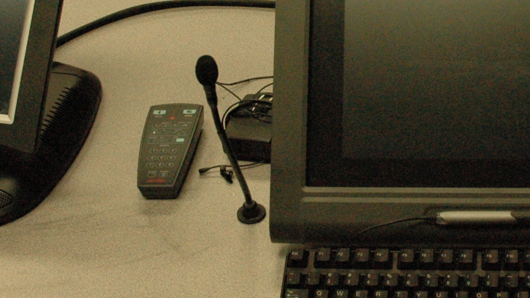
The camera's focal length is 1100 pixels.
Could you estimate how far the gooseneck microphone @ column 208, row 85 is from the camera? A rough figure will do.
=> approximately 111 centimeters
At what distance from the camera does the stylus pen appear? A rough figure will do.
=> approximately 109 centimeters
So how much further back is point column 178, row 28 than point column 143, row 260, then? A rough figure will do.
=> approximately 34 centimeters
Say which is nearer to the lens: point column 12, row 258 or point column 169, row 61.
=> point column 12, row 258
